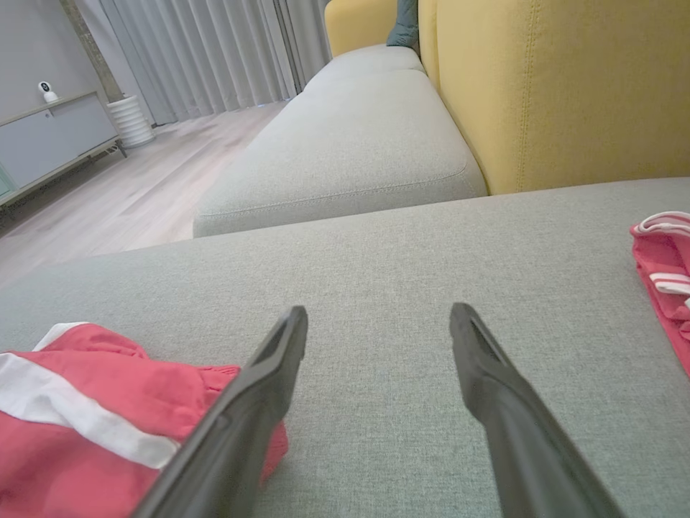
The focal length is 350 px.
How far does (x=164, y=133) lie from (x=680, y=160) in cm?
380.7

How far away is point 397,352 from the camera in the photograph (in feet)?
0.798

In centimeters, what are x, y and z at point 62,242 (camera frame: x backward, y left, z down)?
(-172.9, 131.3, -7.6)

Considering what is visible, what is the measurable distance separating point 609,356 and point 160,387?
0.261m

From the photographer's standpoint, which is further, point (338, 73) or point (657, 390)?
point (338, 73)

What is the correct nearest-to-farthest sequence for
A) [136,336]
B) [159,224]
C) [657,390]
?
[657,390]
[136,336]
[159,224]

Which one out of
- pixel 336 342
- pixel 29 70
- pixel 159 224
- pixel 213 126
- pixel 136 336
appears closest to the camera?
pixel 336 342

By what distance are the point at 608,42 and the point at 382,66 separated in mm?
1368

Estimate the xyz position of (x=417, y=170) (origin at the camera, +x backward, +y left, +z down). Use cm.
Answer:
(-61.8, -12.6, -15.3)

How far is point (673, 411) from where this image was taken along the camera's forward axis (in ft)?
0.554

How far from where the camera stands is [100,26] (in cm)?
333.0

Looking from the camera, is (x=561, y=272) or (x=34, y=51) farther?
(x=34, y=51)

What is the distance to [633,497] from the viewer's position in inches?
5.72

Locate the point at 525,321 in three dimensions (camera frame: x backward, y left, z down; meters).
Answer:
(-0.239, -0.129, 0.044)

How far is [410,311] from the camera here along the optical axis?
27.1 cm

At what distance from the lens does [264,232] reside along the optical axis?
0.477 m

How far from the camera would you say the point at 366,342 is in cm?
25.7

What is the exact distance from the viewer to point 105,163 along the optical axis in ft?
9.700

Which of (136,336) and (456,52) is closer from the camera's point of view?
(136,336)

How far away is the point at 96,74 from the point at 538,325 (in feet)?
12.690

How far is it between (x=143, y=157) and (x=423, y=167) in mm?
2852

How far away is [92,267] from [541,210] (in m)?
0.580

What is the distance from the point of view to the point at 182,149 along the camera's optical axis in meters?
2.754
